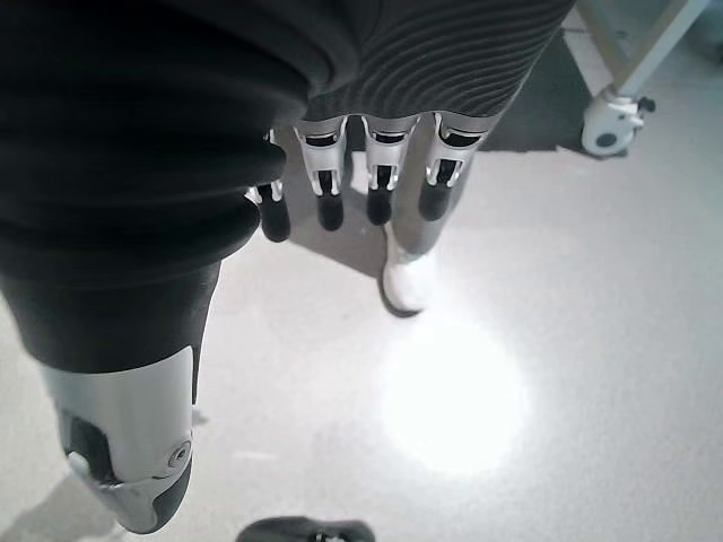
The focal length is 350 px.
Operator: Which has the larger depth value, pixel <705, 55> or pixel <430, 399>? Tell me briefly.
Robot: Pixel <705, 55> is further away.
